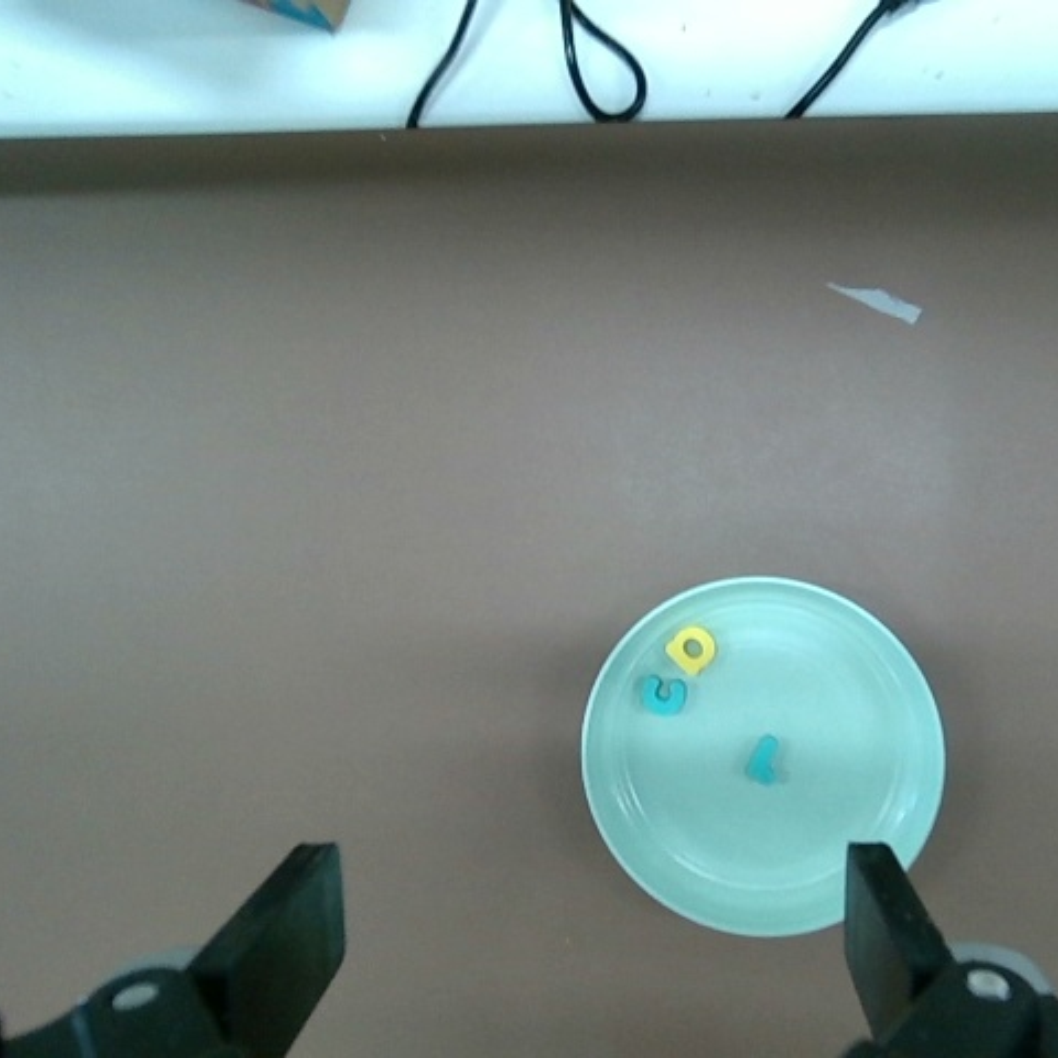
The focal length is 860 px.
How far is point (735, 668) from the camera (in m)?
0.491
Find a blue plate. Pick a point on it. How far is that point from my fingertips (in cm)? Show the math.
Where the fingertips would meet: pixel (596, 861), depth ≈ 16.4 cm
Blue plate: pixel (763, 728), depth ≈ 48.9 cm
Forward = object depth - fingertip depth = 48.9 - 16.4 = 32.5 cm
Right of the fingertips ≈ 7.5 cm
Down from the fingertips ≈ 4.6 cm
Total distance = √(forward² + right² + down²) = √(32.5² + 7.5² + 4.6²) = 33.7 cm
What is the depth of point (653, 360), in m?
0.503
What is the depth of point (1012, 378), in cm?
47.9
